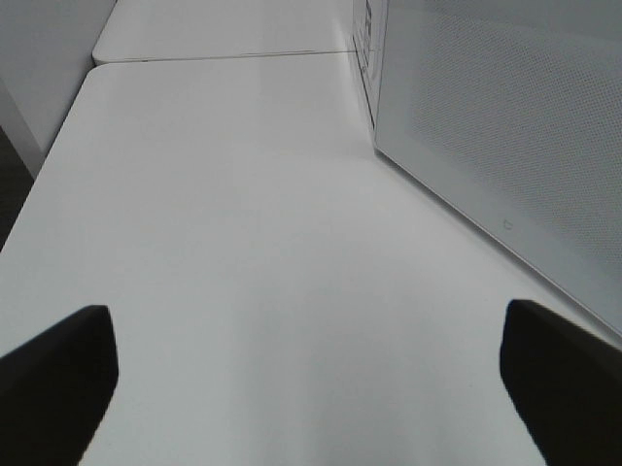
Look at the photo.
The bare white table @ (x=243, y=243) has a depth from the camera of 44.8 centimeters.
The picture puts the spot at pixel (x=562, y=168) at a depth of 34.3 centimeters.
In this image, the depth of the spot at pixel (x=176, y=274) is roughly 42.7 centimeters.
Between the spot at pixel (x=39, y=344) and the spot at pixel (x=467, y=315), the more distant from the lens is the spot at pixel (x=467, y=315).
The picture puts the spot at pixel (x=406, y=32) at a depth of 41.4 centimeters.
